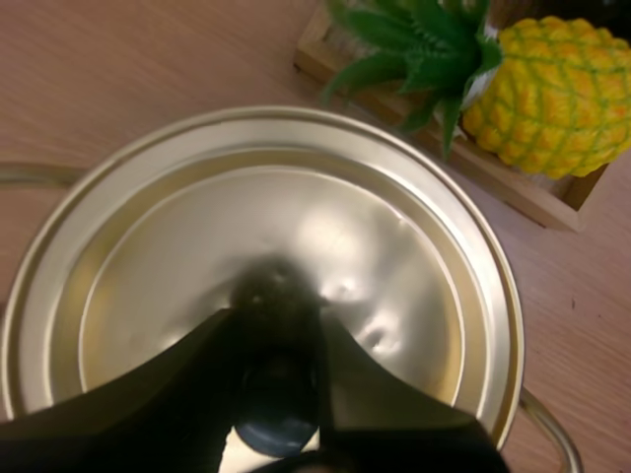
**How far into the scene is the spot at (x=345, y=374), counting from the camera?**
7.7 centimetres or so.

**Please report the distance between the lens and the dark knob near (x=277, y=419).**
It's roughly 10.7 centimetres from the lens.

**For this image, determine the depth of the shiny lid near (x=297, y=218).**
Somewhere near 13.1 centimetres.

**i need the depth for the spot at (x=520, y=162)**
Roughly 16.2 centimetres from the viewpoint.

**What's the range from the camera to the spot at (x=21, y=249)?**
19.1 centimetres, roughly.

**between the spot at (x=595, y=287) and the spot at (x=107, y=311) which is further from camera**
The spot at (x=595, y=287) sits farther back.

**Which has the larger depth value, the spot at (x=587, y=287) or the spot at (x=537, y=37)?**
the spot at (x=587, y=287)

